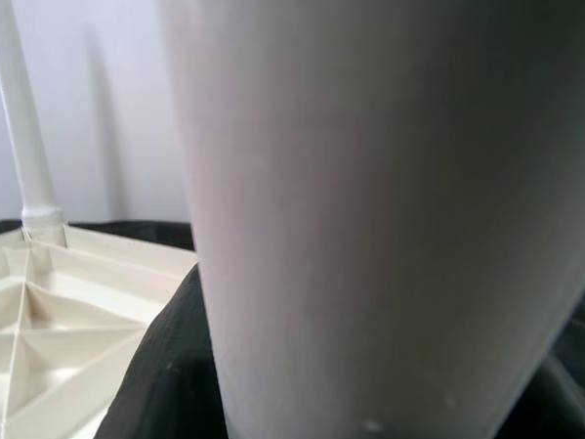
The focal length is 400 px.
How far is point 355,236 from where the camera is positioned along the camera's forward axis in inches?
1.86

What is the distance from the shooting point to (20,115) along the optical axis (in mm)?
429

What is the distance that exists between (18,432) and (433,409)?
0.905 ft

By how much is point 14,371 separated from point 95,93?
1.454ft

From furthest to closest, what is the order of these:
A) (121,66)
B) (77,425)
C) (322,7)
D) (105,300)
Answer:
1. (121,66)
2. (105,300)
3. (77,425)
4. (322,7)

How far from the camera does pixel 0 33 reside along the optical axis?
0.405 m

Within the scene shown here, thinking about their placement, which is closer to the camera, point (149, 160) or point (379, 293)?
point (379, 293)

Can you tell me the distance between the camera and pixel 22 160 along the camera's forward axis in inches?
17.48

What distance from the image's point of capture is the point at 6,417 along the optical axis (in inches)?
9.75

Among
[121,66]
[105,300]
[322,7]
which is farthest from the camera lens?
[121,66]

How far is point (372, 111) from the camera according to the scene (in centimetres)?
4.2

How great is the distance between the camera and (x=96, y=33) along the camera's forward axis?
57.3 centimetres

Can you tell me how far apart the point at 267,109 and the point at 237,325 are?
0.106ft

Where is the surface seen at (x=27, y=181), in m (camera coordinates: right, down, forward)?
(-0.308, -0.044, 0.455)

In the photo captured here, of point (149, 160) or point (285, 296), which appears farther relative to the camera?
point (149, 160)

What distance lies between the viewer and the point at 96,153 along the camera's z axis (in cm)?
62.2

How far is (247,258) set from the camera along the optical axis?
2.12 inches

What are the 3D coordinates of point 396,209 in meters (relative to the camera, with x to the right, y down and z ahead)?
(0.012, -0.001, 0.045)

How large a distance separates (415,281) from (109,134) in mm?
651

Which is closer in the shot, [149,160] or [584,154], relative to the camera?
[584,154]

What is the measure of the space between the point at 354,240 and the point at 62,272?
53.1 centimetres

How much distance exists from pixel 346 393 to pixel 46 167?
0.520 metres

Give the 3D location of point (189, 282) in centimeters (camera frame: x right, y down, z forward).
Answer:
(-2.1, 1.3, 8.0)
